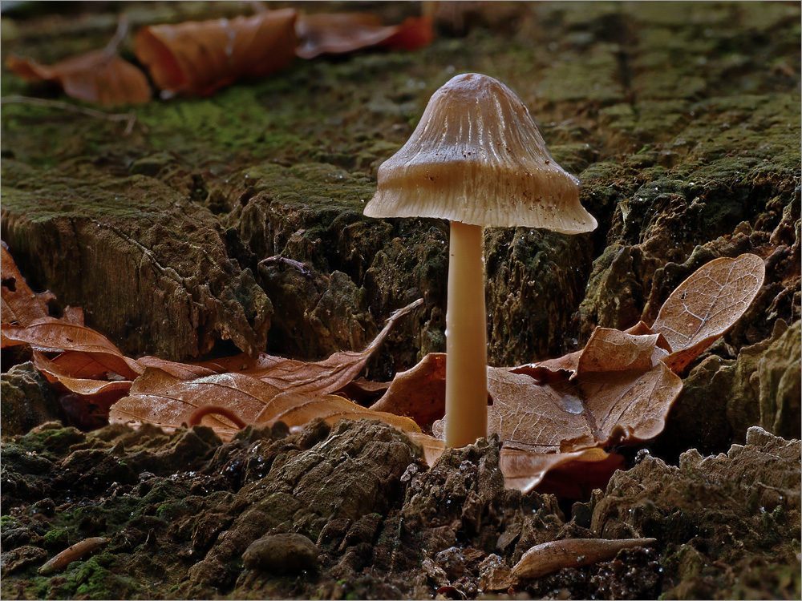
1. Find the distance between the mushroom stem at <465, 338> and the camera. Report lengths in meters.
0.183 meters.
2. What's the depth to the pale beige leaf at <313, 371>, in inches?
7.9 inches.
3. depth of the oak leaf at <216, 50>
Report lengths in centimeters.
31.0 centimeters.
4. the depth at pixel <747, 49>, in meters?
0.291 meters.
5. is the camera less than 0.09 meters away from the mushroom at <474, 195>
No.
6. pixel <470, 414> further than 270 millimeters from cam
No.
